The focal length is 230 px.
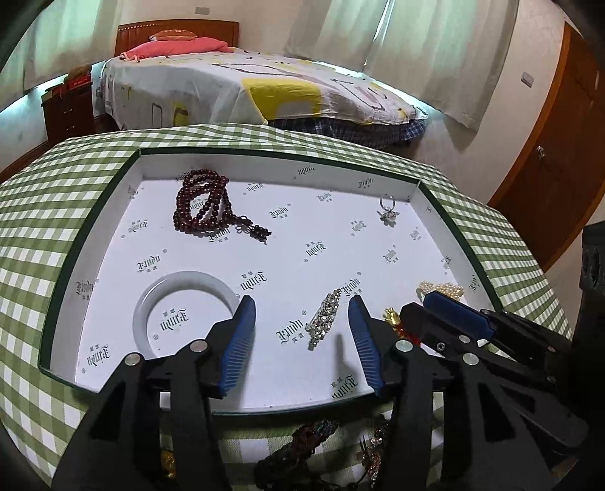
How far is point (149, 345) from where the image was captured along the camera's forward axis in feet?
0.336

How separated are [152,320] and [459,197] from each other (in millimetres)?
489

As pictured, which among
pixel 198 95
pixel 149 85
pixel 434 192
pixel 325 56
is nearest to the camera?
pixel 434 192

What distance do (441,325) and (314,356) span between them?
0.077 metres

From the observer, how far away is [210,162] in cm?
20.6

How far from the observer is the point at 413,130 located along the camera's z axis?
3.869 ft

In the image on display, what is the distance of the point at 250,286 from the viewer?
0.495 ft

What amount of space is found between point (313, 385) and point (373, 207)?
197 mm

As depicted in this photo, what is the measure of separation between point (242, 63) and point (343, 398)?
86.6 centimetres

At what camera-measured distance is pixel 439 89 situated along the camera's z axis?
107.2cm

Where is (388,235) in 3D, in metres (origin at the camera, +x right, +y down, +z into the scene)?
(0.087, -0.008, 0.225)

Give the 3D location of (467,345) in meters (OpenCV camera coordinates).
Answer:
(0.077, 0.048, 0.081)

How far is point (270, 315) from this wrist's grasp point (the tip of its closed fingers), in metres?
0.024

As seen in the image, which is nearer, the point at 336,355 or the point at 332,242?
the point at 336,355

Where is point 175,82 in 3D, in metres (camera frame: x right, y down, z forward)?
(-0.331, -0.419, 0.428)

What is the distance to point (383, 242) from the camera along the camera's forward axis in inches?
8.51

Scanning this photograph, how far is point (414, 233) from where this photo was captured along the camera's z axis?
0.792ft

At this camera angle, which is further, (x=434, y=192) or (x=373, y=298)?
(x=434, y=192)

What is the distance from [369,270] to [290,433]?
137mm

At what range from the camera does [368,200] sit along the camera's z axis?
26.0 centimetres

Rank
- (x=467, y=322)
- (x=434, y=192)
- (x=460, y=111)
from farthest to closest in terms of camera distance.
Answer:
(x=460, y=111) > (x=434, y=192) > (x=467, y=322)

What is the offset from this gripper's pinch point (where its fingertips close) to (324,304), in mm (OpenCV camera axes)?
(15, 6, 20)

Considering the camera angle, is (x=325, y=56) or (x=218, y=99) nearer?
(x=218, y=99)

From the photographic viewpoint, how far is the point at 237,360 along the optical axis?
0.269ft

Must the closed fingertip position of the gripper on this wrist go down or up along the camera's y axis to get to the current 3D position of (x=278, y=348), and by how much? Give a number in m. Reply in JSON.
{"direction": "down", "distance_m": 0.027}

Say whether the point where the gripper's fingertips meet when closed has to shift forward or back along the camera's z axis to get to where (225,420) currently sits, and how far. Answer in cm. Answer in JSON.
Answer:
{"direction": "back", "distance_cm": 3.9}

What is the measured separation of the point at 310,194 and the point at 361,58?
1.728 metres
